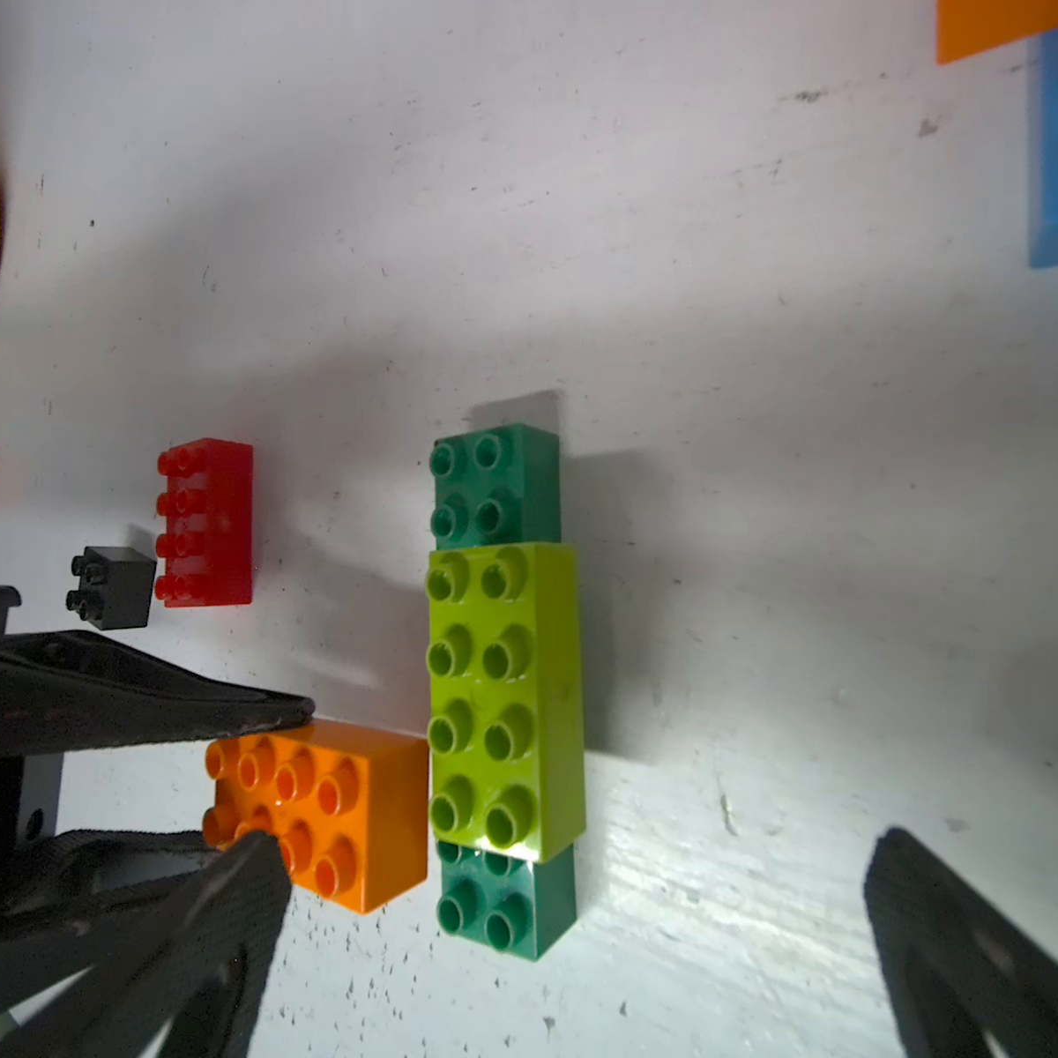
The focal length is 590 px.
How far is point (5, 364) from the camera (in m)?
0.42
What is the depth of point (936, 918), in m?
0.08
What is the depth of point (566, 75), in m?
0.18
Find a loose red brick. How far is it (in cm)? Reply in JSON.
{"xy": [207, 522], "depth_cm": 23.6}
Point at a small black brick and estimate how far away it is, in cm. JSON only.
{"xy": [110, 588], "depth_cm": 27.8}
